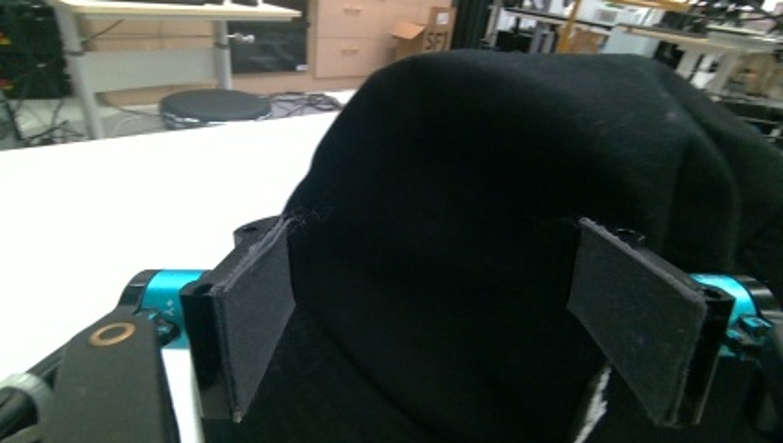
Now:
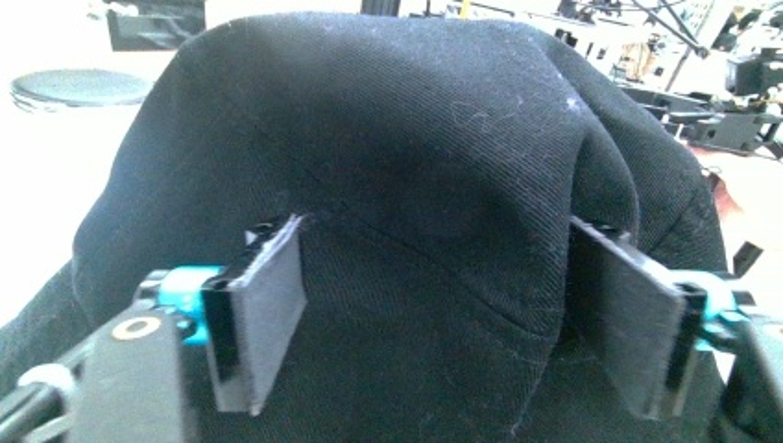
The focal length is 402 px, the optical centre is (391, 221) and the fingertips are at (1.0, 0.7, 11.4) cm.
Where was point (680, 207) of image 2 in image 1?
[778, 207]
